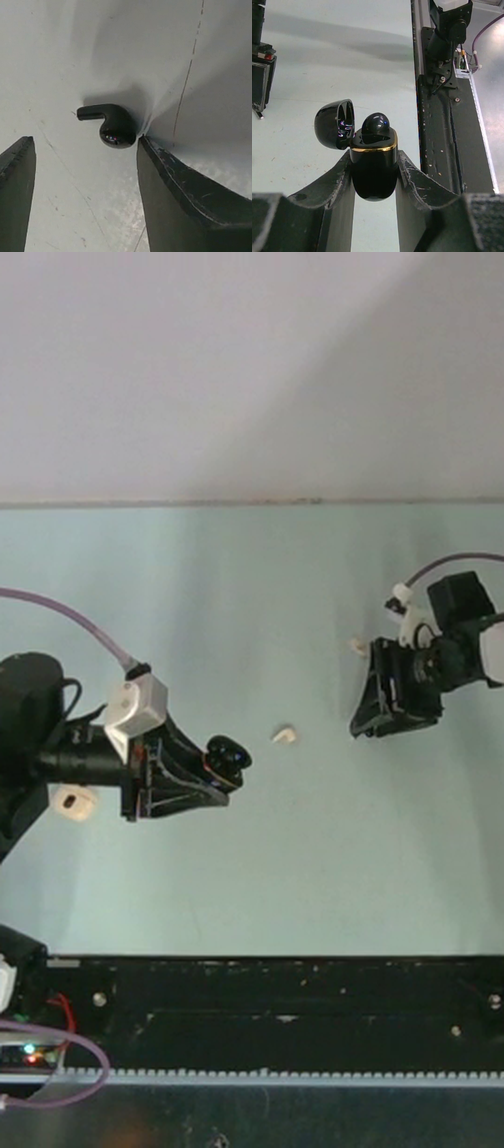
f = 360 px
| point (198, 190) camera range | 0.093 m |
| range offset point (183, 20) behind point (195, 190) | 0.023 m |
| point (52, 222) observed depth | 0.236 m |
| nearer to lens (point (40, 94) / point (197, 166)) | Point (197, 166) |
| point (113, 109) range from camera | 0.150 m |
